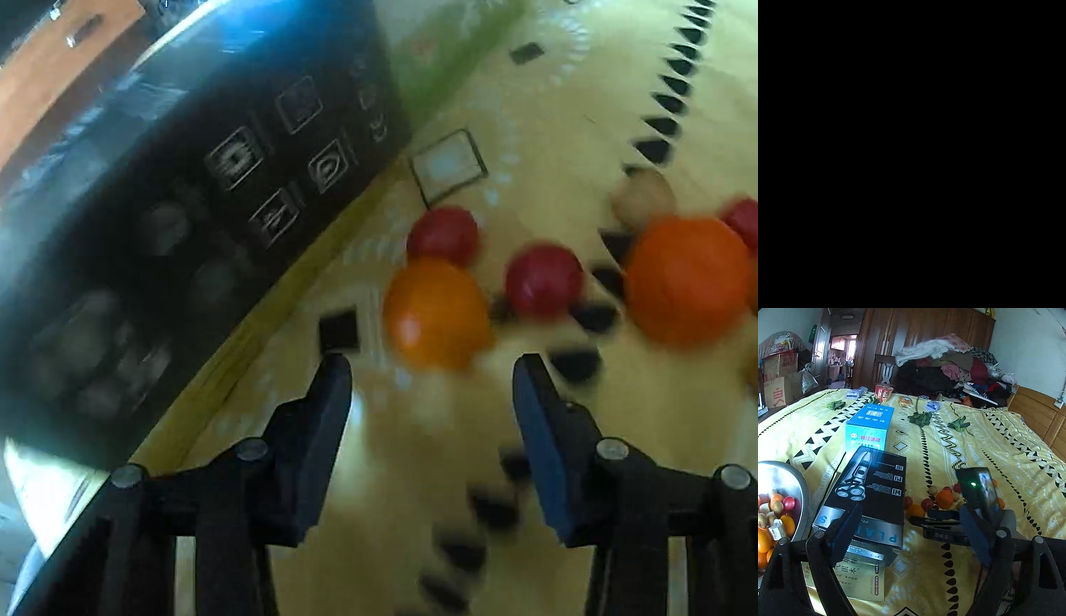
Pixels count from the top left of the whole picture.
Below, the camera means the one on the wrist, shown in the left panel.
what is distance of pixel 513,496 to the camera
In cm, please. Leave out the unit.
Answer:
11.6
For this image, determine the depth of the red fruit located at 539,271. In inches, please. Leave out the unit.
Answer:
5.1
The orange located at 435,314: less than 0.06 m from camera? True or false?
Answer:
False.
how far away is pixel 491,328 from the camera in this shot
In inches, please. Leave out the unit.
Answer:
5.7
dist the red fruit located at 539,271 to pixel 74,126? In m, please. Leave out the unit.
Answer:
0.179
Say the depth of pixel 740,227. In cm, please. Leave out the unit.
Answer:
11.1
